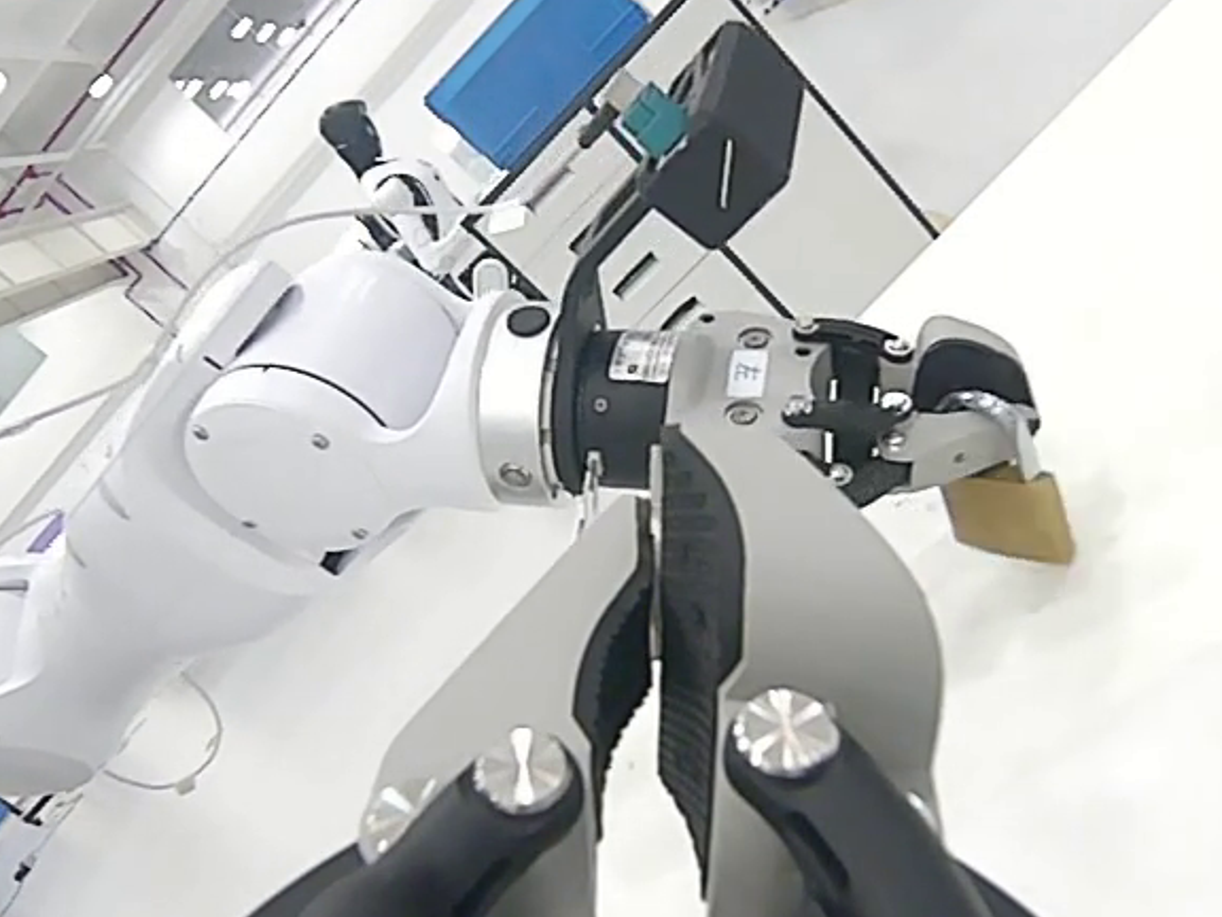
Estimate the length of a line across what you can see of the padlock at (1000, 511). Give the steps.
Actual span ≈ 4.2 cm
Edges: (945, 502), (1068, 523)
Span in pixels = √((1068 − 945)² + (523 − 502)²) = 125 px
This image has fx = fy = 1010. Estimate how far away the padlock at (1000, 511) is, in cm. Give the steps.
Depth = focal length × actual span ÷ span in pixels = 1010 × 4.2 ÷ 125 = 33.9 cm
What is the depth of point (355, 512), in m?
0.365
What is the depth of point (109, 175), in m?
6.164
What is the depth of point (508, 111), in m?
2.283
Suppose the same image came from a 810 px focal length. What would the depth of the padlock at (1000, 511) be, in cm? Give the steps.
Depth = focal length × actual span ÷ span in pixels = 810 × 4.2 ÷ 125 = 27.2 cm
